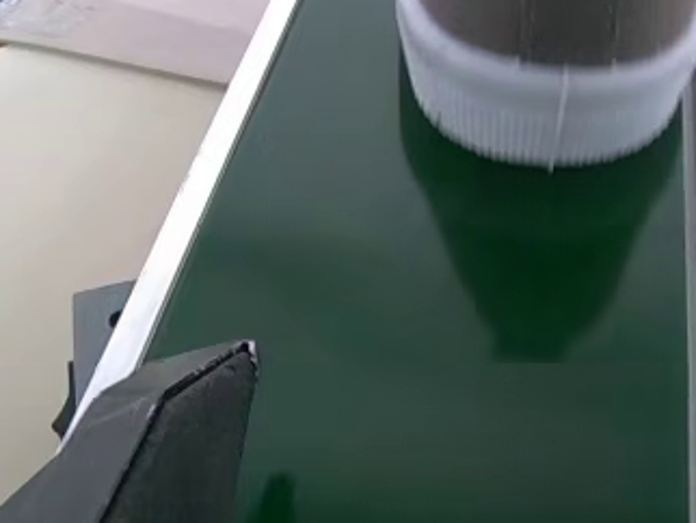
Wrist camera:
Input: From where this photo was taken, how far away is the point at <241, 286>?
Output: 0.135 metres
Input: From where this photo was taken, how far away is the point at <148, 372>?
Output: 0.088 metres
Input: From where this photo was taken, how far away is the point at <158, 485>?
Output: 0.073 metres
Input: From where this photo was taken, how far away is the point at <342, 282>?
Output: 0.134 metres
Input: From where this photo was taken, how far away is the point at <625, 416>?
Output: 0.112 metres
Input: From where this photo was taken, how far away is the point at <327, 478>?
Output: 0.111 metres
